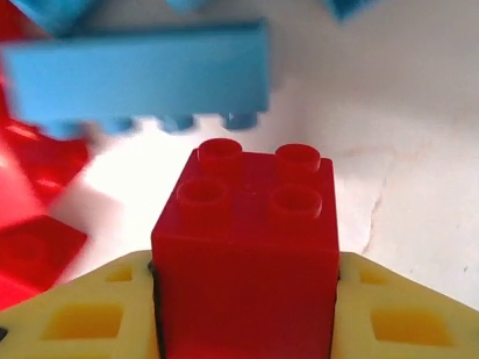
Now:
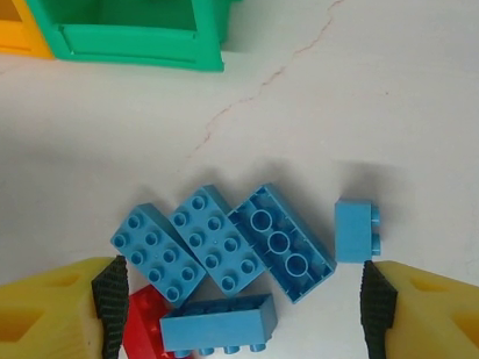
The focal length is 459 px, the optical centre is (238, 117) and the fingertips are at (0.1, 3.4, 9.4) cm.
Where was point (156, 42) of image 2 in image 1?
out of view
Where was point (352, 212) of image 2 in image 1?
out of view
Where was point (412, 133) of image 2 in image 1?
out of view
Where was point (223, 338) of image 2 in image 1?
[160, 98]
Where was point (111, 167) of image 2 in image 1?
out of view
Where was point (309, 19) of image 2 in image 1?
out of view
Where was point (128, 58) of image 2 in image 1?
out of view
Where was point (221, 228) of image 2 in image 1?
out of view
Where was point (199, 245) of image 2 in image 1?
out of view
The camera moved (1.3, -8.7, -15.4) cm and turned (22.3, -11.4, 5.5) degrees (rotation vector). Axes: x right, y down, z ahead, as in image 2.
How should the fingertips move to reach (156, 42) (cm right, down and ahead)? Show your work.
Match in image 1: out of view, so can't triangulate
Depth ≈ 27.7 cm
Right of the camera = (x - centre x) · depth / focal length = (156 - 238) · 27.7 / 459 = -4.9 cm
Down from the camera = (y - centre y) · depth / focal length = (42 - 117) · 27.7 / 459 = -4.5 cm
Offset = (right, down, depth) - fingertips = (-4.9, -4.5, 27.7) - (0.1, 3.4, 9.4) = (-5.0, -7.9, 18.3) cm
Would the fingertips close on that exact spot? no
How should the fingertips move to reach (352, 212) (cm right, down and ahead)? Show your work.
Match in image 1: out of view, so can't triangulate
Depth ≈ 24.5 cm
Right of the camera = (x - centre x) · depth / focal length = (352 - 238) · 24.5 / 459 = 6.1 cm
Down from the camera = (y - centre y) · depth / focal length = (212 - 117) · 24.5 / 459 = 5.1 cm
Offset = (right, down, depth) - fingertips = (6.1, 5.1, 24.5) - (0.1, 3.4, 9.4) = (6.0, 1.7, 15.1) cm
Would the fingertips close on that exact spot? no
